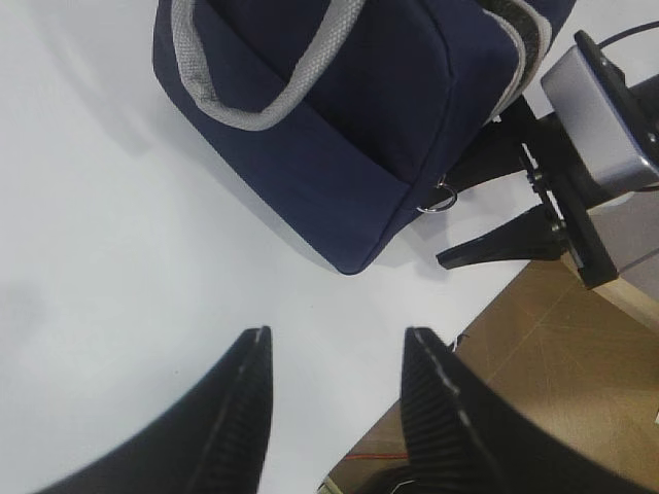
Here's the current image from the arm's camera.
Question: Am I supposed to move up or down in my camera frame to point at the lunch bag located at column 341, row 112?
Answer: Direction: up.

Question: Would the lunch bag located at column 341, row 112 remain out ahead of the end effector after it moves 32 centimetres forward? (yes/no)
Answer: no

